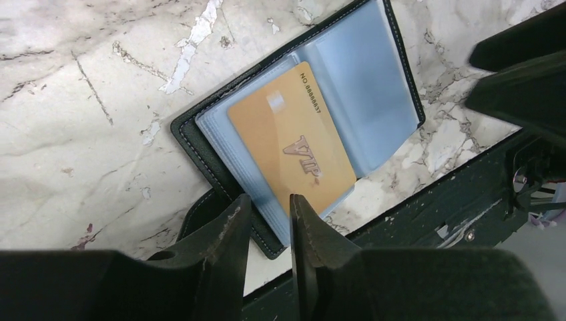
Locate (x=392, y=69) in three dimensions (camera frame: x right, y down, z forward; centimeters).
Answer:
(7.1, -6.3, 19.2)

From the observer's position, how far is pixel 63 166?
123 mm

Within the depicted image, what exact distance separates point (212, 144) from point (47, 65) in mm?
72

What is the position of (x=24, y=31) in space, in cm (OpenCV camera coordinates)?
(-9.9, -5.0, 10.9)

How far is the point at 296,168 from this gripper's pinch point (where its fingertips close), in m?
0.027

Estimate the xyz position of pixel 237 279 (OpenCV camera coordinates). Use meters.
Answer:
(-0.018, 0.043, 0.107)

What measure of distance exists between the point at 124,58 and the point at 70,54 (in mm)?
19

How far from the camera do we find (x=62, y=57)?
0.380ft

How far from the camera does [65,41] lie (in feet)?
0.378

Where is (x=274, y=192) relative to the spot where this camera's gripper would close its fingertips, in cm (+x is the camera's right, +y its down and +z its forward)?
(0.1, -0.3, 1.3)

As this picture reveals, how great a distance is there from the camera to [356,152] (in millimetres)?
188

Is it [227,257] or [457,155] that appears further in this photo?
[457,155]

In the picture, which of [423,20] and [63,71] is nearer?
[63,71]

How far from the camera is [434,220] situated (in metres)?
0.273

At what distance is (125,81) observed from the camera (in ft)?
0.421

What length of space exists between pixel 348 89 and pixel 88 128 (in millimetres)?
138

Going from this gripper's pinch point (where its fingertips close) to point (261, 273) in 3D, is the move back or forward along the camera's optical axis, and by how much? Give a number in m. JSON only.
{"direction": "forward", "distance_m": 0.036}

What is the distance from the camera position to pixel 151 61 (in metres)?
0.132

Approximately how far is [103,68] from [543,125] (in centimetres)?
19.6

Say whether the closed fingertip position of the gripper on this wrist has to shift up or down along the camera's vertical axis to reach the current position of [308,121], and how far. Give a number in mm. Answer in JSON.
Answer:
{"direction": "up", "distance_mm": 43}

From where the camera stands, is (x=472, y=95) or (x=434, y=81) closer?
(x=472, y=95)

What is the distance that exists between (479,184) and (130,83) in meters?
0.329

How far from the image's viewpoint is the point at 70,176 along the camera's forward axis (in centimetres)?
12.5

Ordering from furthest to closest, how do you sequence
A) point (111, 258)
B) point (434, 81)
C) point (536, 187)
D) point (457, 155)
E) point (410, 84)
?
point (536, 187) → point (457, 155) → point (434, 81) → point (410, 84) → point (111, 258)

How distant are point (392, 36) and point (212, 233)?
17.3cm

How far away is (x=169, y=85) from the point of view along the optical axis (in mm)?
138

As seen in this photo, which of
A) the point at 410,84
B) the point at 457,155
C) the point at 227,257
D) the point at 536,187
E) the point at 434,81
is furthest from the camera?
the point at 536,187
